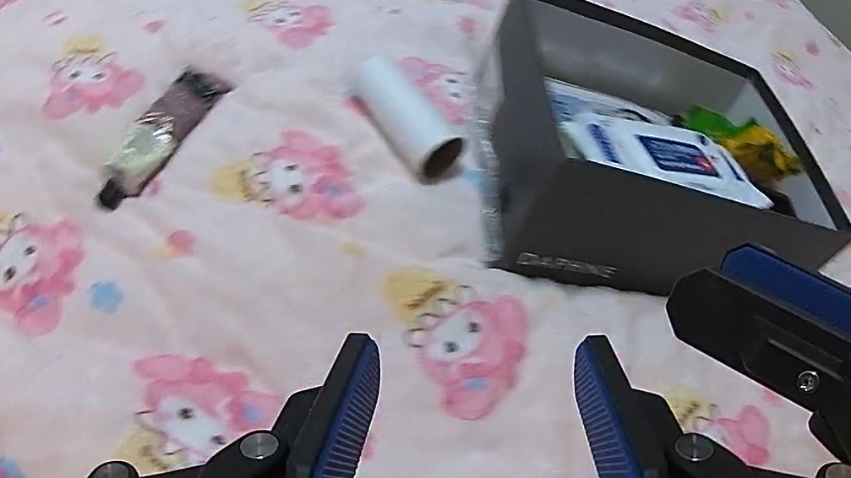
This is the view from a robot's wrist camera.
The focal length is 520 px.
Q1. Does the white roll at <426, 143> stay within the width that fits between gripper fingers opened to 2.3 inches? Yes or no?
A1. Yes

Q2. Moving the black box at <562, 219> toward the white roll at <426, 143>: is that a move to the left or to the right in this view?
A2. Left

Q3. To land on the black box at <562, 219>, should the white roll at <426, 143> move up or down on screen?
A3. Down

